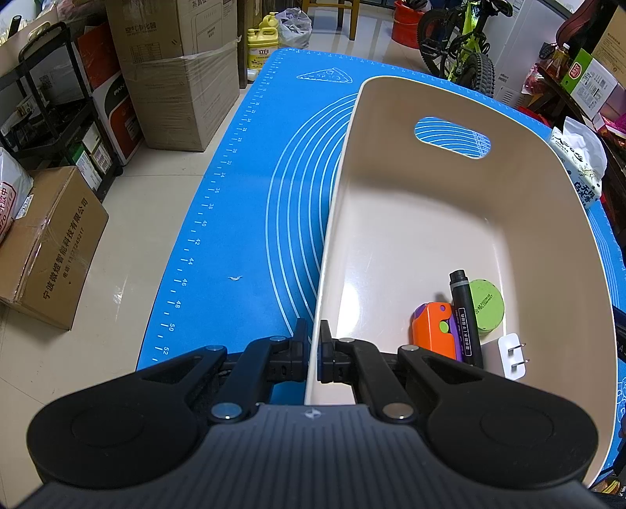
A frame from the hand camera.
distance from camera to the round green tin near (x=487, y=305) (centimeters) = 22.2
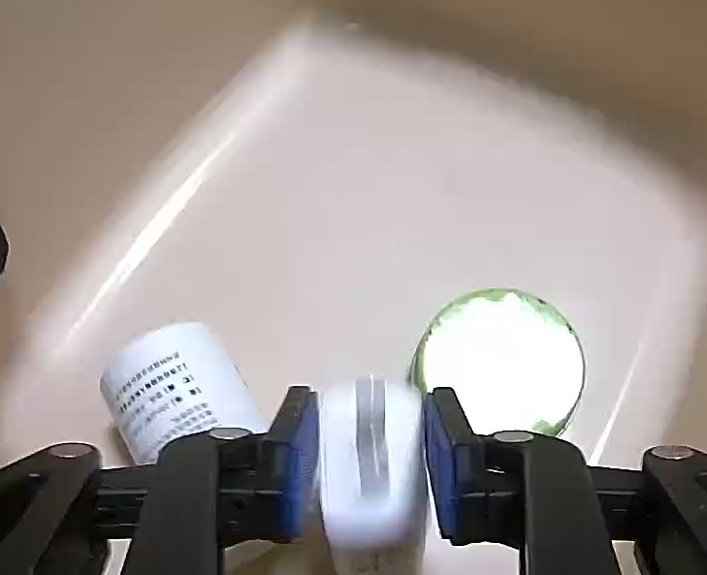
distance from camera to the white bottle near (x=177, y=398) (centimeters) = 18.3
